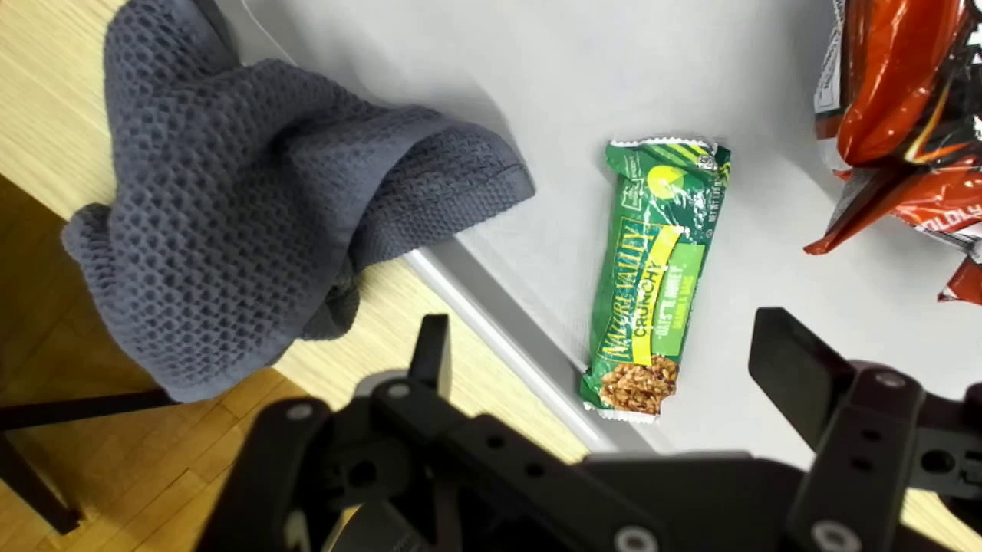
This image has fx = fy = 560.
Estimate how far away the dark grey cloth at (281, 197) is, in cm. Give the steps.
Actual size ≈ 13.2 cm
Edge pixels: (194, 399), (332, 82)
Size in pixels = sqrt((332 - 194)^2 + (399 - 82)^2) = 346 px
Depth = focal length * actual size / size in pixels = 560 * 13.2 / 346 = 21.4 cm
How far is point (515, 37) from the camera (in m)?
0.227
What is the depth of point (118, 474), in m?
1.314
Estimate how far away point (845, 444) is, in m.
0.087
